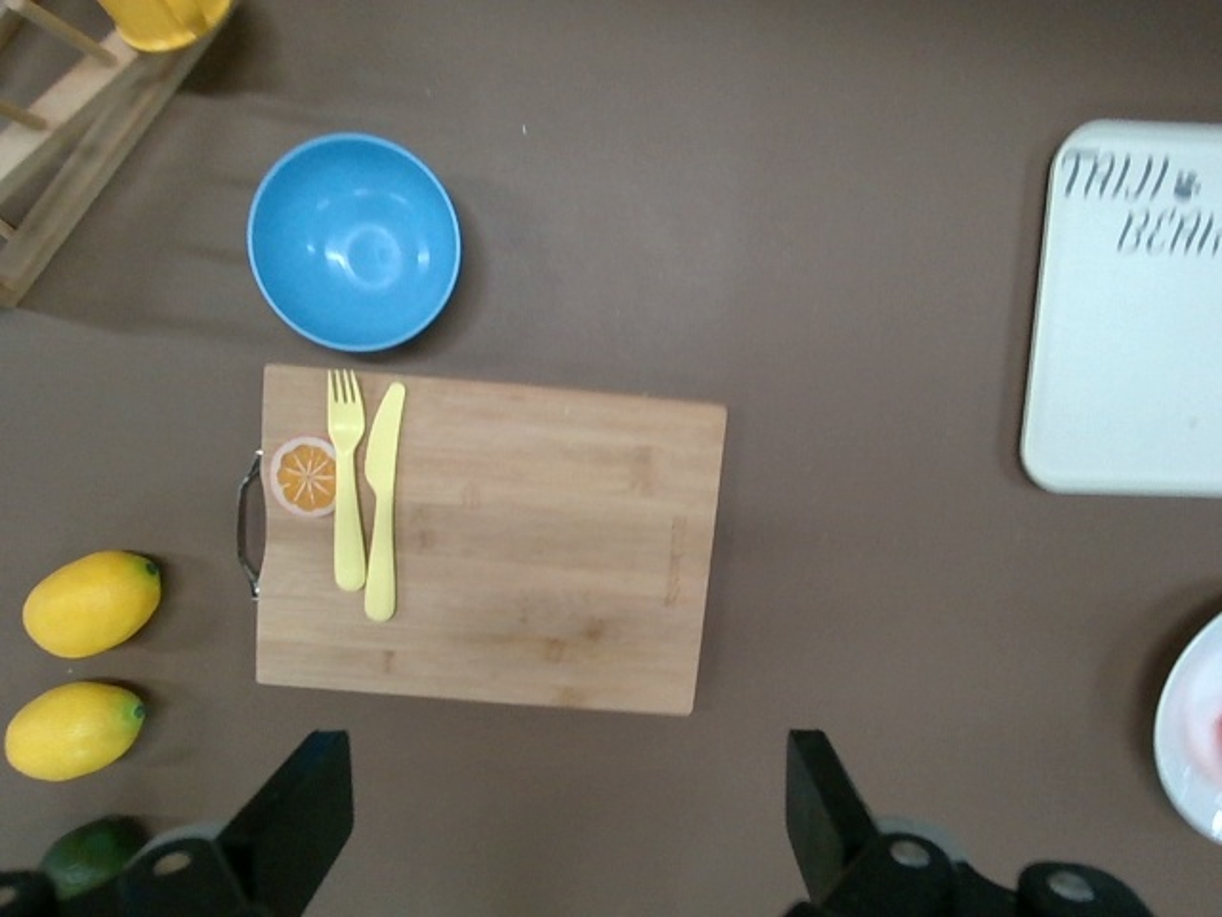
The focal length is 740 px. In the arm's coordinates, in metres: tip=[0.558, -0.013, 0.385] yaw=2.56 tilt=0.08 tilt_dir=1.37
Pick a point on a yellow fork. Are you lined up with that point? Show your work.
Yellow fork: at (346, 409)
Spot straight below the gripper: (586, 467)
Error right in the picture ~ -0.167 m
Error up in the picture ~ 0.045 m
Picture right, in the arm's axes = (cos(yaw), sin(yaw)) = (cos(2.56), sin(2.56)) = (-0.836, 0.549)
Picture up, in the arm's axes = (-sin(yaw), cos(yaw)) = (-0.549, -0.836)
Move = error right * picture right + error up * picture up = -0.167 * (-0.836, 0.549) + 0.045 * (-0.549, -0.836) = (0.115, -0.129) m
Target = tip + move = (0.558, -0.013) + (0.115, -0.129) = (0.673, -0.142) m
Length of the move = sqrt(0.115**2 + (-0.129)**2) = 0.173 m
Lined up (within 0.02 m)? 0.173 >= 0.02, so no
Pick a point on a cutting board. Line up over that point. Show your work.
Cutting board: at (558, 507)
Spot straight below the gripper: (586, 467)
Error right in the picture ~ -0.022 m
Error up in the picture ~ -0.029 m
Picture right, in the arm's axes = (cos(yaw), sin(yaw)) = (cos(2.56), sin(2.56)) = (-0.836, 0.549)
Picture up, in the arm's axes = (-sin(yaw), cos(yaw)) = (-0.549, -0.836)
Move = error right * picture right + error up * picture up = -0.022 * (-0.836, 0.549) + (-0.029) * (-0.549, -0.836) = (0.034, 0.012) m
Target = tip + move = (0.558, -0.013) + (0.034, 0.012) = (0.592, -0.001) m
Length of the move = sqrt(0.034**2 + 0.012**2) = 0.036 m
Lined up already (within 0.02 m)? 0.036 >= 0.02, so no
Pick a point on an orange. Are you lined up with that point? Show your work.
Orange: at (302, 463)
Spot straight below the gripper: (586, 467)
Error right in the picture ~ -0.200 m
Error up in the picture ~ 0.008 m
Picture right, in the arm's axes = (cos(yaw), sin(yaw)) = (cos(2.56), sin(2.56)) = (-0.836, 0.549)
Picture up, in the arm's axes = (-sin(yaw), cos(yaw)) = (-0.549, -0.836)
Move = error right * picture right + error up * picture up = -0.200 * (-0.836, 0.549) + 0.008 * (-0.549, -0.836) = (0.163, -0.116) m
Target = tip + move = (0.558, -0.013) + (0.163, -0.116) = (0.721, -0.129) m
Length of the move = sqrt(0.163**2 + (-0.116)**2) = 0.200 m
Lined up (within 0.02 m)? 0.200 >= 0.02, so no
